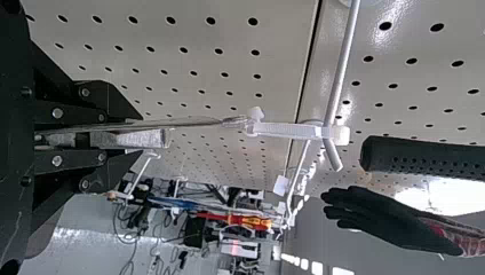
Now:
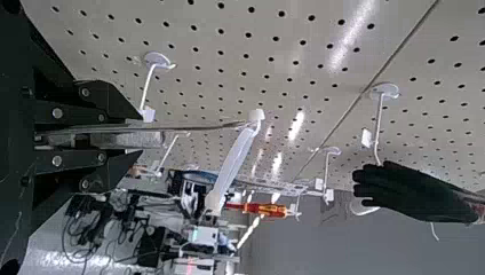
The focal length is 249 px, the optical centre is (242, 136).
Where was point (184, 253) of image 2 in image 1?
[224, 236]
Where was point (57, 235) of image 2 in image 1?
[109, 220]
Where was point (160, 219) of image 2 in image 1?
[200, 205]
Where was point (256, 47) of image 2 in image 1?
[164, 96]
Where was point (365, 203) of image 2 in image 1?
[341, 224]
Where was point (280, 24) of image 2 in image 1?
[171, 79]
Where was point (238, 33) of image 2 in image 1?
[140, 87]
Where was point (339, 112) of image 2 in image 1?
[283, 143]
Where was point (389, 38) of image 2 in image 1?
[285, 84]
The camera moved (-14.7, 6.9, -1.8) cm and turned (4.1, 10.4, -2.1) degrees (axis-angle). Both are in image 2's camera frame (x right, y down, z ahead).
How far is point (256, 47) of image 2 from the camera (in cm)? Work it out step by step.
Same point in image 1: (164, 96)
Lens distortion: small
Corrected for the turn = (164, 96) rotated by (-4.1, -10.4, 2.1) degrees = (113, 108)
Disparity in x = 113 - 256 = -143 px
Pixels from centre = 113 - 242 = -129 px
Depth = (focal length · move right - pixels from centre · move ahead) / disparity = (249 · (-14.7) - (-129) · (-1.8)) / (-143) = (-3660.3 - 232.2) / (-143) = -3892.5 / (-143) = 27.2 cm
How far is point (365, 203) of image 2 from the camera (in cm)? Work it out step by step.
Same point in image 1: (341, 224)
Lens distortion: small
Corrected for the turn = (341, 224) rotated by (-4.1, -10.4, 2.1) degrees = (290, 242)
Disparity in x = 290 - 365 = -75 px
Pixels from centre = 290 - 242 = 48 px
Depth = (focal length · move right - pixels from centre · move ahead) / disparity = (249 · (-14.7) - 48 · (-1.8)) / (-75) = (-3660.3 - (-86.4)) / (-75) = -3573.9 / (-75) = 47.7 cm
